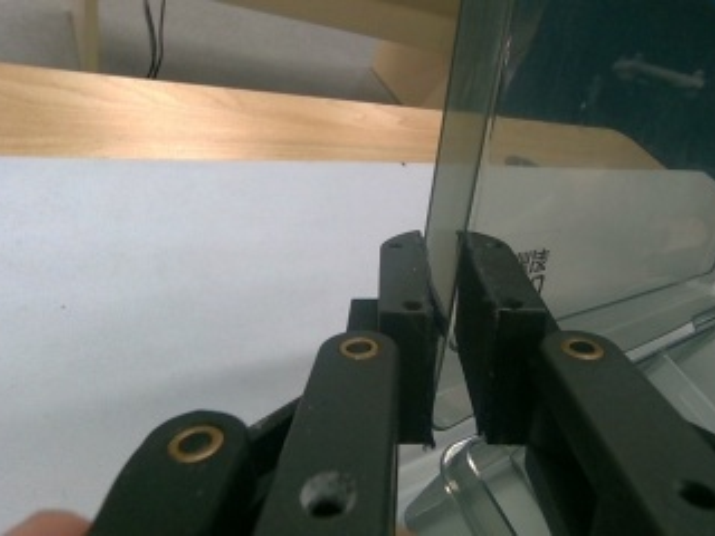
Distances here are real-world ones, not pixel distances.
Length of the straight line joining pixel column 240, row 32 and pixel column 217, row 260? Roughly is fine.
I get 203 centimeters.
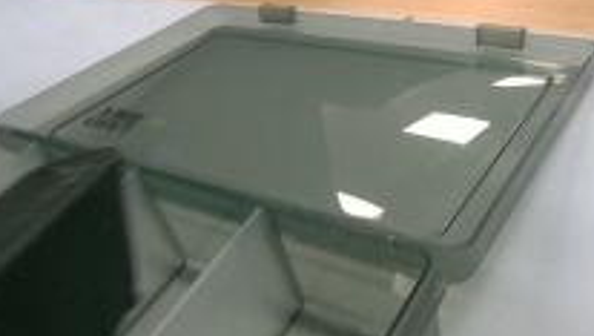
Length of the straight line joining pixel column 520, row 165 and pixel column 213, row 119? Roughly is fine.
I get 14 centimeters.
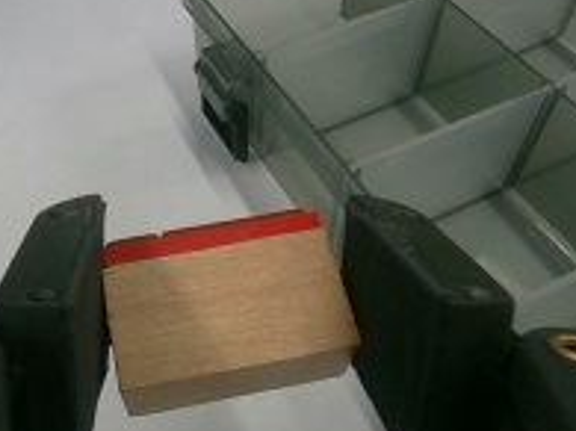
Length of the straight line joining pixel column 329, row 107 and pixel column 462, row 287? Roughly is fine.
I get 15 centimeters.
